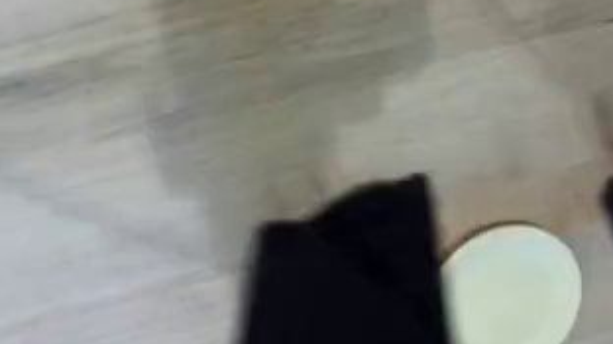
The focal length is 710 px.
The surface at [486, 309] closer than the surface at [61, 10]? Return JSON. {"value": false}
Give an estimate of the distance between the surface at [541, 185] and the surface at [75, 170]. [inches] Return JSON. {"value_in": 11.4}
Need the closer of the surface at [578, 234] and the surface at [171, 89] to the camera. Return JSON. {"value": "surface at [171, 89]"}
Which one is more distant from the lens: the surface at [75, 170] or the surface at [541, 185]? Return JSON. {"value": "surface at [541, 185]"}
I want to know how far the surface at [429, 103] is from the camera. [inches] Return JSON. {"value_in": 17.1}
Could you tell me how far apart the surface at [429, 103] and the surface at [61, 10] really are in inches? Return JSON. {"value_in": 8.4}
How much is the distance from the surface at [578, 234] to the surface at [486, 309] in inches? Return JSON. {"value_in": 3.2}
